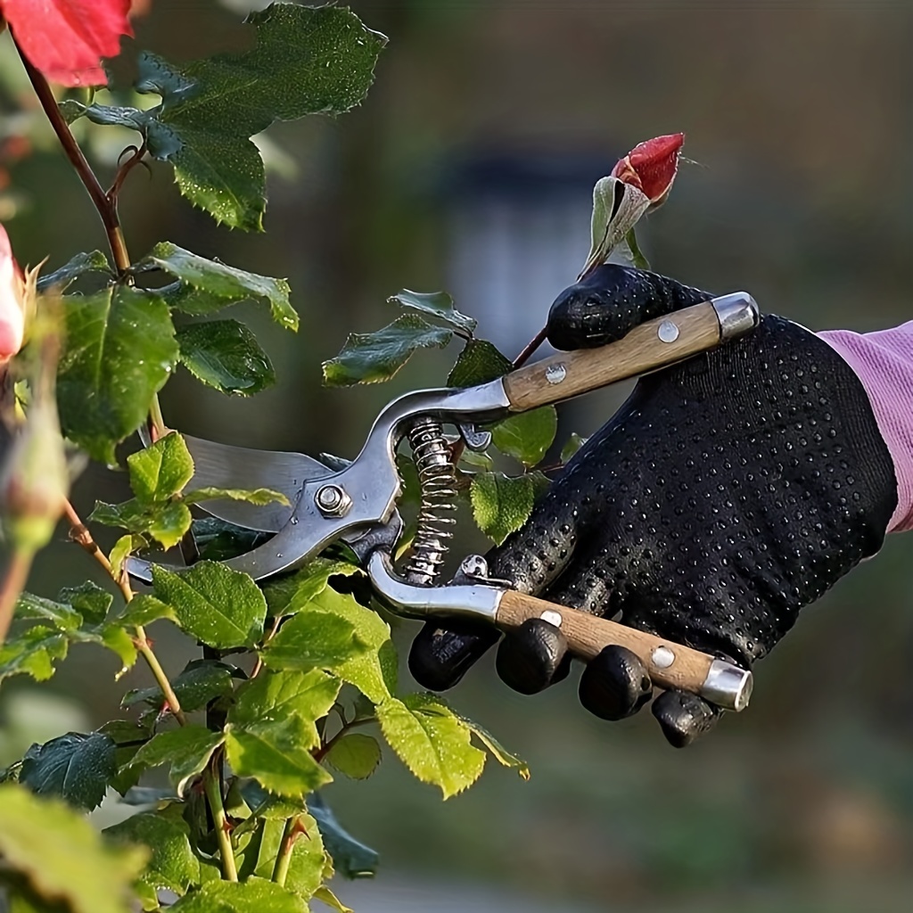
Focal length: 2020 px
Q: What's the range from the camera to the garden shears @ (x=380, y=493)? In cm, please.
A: 60.1 cm
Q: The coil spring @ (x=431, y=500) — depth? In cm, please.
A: 61.0 cm
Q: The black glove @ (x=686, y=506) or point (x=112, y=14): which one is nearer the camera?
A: point (x=112, y=14)
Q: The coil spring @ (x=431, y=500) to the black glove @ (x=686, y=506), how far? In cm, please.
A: 10.1 cm
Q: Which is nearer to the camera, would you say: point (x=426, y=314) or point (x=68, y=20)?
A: point (x=68, y=20)
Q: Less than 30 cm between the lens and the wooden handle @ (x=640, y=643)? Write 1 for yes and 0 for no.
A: 0
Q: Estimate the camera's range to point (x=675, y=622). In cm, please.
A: 65.9 cm
